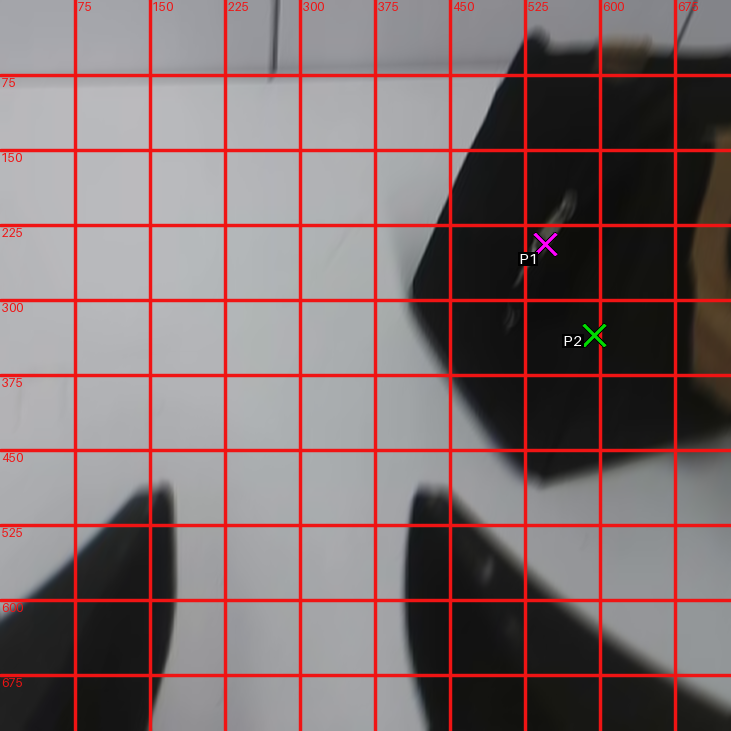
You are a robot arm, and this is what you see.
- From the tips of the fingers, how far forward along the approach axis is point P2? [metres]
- 0.221 m
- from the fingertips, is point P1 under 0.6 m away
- yes
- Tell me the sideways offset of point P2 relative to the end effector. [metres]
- 0.140 m to the right
